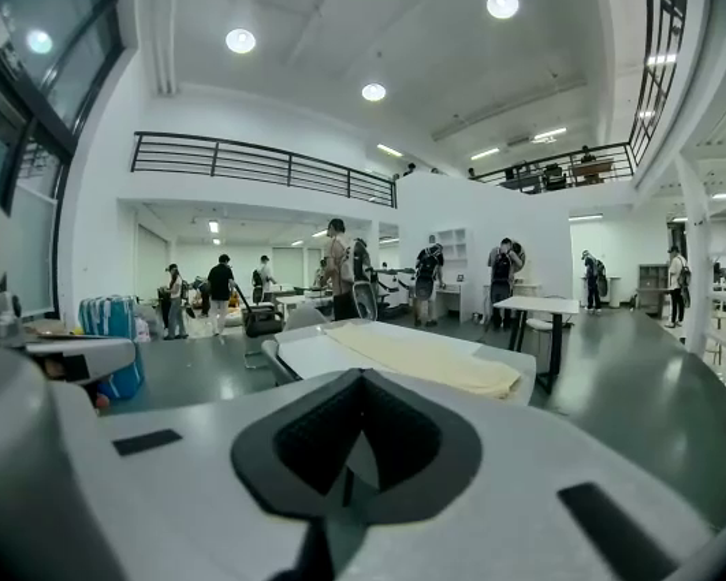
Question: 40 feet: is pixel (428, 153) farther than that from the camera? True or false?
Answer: False

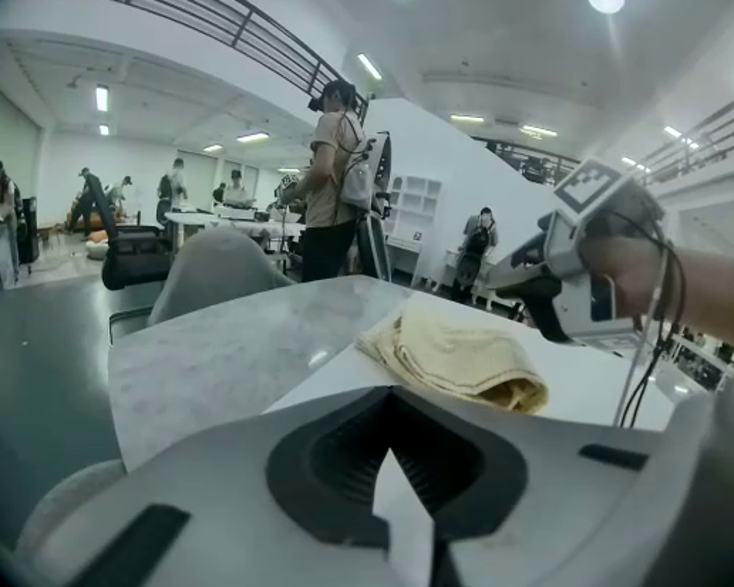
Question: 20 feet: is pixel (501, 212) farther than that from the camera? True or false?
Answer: False

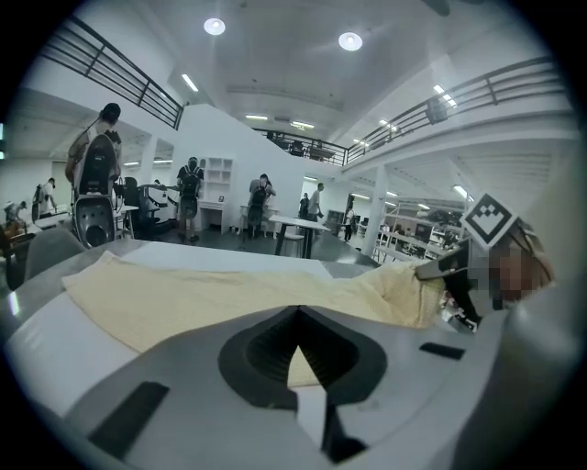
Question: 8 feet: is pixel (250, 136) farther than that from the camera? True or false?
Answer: True

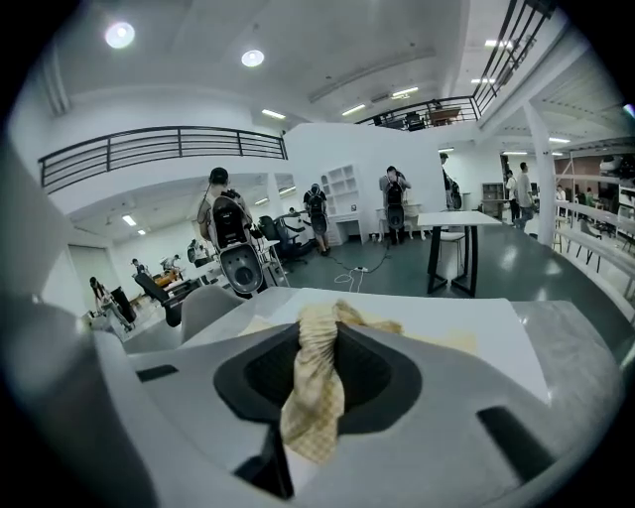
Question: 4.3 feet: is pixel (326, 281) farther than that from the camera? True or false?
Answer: True

